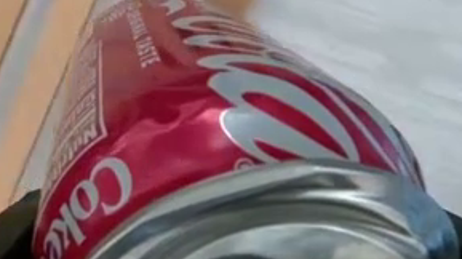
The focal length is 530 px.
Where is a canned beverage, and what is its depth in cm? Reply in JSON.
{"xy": [246, 245], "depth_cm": 7.0}
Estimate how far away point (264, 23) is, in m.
0.372
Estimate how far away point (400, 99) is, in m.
0.368
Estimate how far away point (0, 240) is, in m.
0.079
